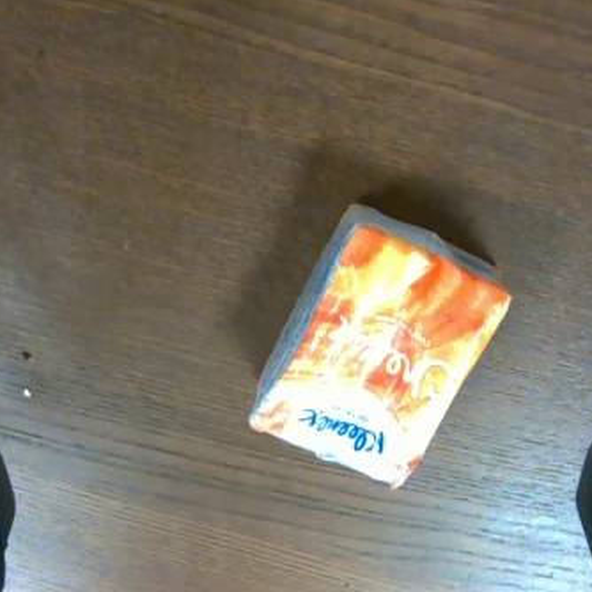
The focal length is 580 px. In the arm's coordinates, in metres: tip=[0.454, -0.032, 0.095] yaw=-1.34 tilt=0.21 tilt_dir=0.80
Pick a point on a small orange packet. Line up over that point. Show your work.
Small orange packet: at (397, 314)
Going straight down, the gripper lands at: (327, 319)
Error right in the picture ≈ 0.020 m
Error up in the picture ≈ 0.002 m
Picture right, in the arm's axes = (cos(yaw), sin(yaw)) = (cos(-1.34), sin(-1.34)) = (0.229, -0.973)
Picture up, in the arm's axes = (-sin(yaw), cos(yaw)) = (0.973, 0.229)
Move = error right × picture right + error up × picture up = 0.020 × (0.229, -0.973) + 0.002 × (0.973, 0.229) = (0.007, -0.019) m
New position = tip + move = (0.454, -0.032) + (0.007, -0.019) = (0.461, -0.051) m
Length of the move = √(0.007² + (-0.019)²) = 0.02025 m
Lined up before moving (within 0.02 m)? 0.02025 ≥ 0.02, so no
